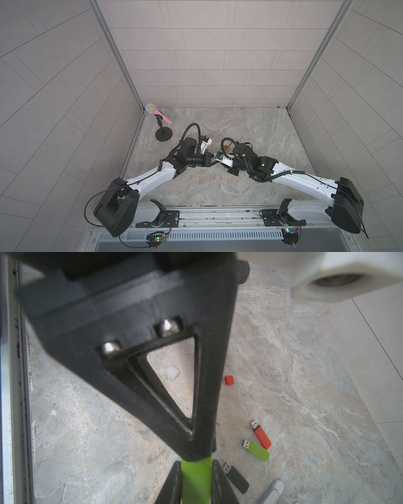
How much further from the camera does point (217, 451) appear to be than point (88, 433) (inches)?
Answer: 1.7 in
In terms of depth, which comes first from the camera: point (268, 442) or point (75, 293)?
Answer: point (75, 293)
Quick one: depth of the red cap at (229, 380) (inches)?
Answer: 11.5 in
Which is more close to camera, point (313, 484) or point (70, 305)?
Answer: point (70, 305)
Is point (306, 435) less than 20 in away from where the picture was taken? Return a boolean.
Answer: true
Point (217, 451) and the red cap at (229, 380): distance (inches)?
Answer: 5.1 in
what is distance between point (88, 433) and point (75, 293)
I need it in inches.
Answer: 8.5 in
